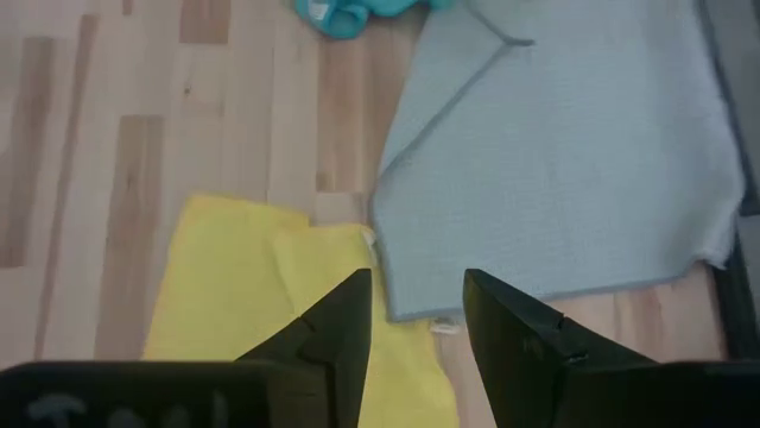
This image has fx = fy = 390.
How far left/right must the TCP travel to sit in line with the yellow towel at column 257, row 265? Tell me briefly. Just about 11.9 centimetres left.
Along the line the hand is pointing, how far ahead of the fingertips does the yellow towel at column 257, row 265 lie? Tell me briefly. Close to 20.1 centimetres.
